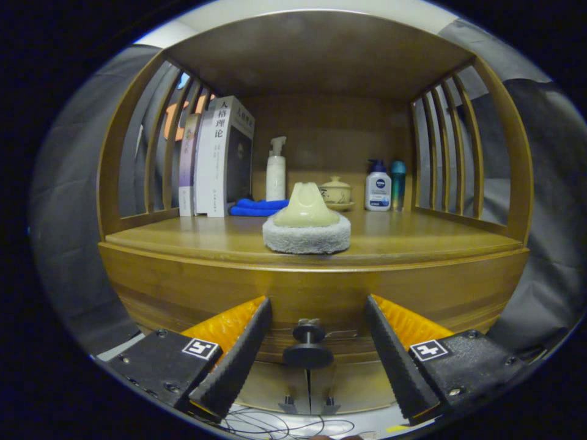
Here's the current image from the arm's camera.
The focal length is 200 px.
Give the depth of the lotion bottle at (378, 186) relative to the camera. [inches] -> Roughly 16.8 in
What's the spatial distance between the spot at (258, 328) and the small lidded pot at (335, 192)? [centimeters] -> Roughly 34.3 cm
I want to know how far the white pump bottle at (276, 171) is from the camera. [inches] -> Roughly 17.2 in
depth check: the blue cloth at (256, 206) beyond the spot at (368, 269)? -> Yes
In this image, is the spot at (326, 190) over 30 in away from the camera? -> No
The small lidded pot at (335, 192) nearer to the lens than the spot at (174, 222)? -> No
